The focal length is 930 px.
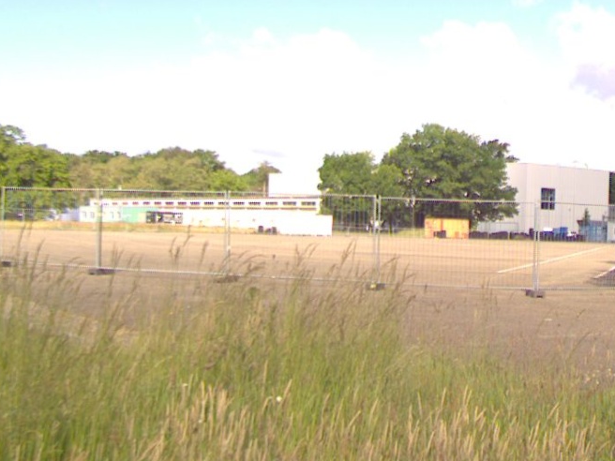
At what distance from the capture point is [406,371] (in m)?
6.88

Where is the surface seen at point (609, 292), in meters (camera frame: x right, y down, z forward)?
(6.74, 1.33, 19.95)

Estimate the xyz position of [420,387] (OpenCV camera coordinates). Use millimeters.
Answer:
(799, 1051, 6420)

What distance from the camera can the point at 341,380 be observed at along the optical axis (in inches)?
218

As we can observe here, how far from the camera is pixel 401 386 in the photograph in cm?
627

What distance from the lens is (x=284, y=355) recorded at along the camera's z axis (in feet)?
17.6

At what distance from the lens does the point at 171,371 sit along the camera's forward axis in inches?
190

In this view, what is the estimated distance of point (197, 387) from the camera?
18.2 ft

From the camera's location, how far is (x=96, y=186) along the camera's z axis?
22.9m

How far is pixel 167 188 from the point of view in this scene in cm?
2201

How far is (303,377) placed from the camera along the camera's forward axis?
16.8 ft
